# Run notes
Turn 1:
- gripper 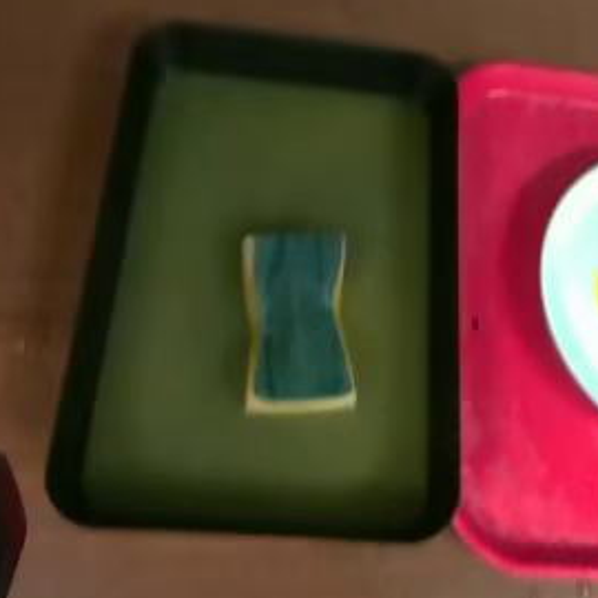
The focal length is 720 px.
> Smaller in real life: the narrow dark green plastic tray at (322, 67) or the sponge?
the sponge
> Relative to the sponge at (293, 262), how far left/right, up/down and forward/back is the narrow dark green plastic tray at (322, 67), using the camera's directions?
10 mm right / 117 mm up / 60 mm forward
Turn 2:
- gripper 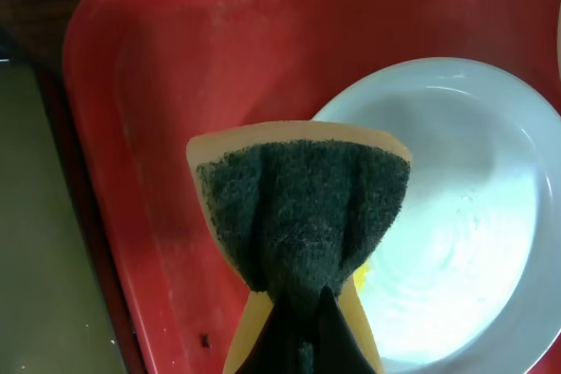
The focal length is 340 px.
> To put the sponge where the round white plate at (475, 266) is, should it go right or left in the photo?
right
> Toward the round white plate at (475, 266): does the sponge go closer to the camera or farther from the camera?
farther
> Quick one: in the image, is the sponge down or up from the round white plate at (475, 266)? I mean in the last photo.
up
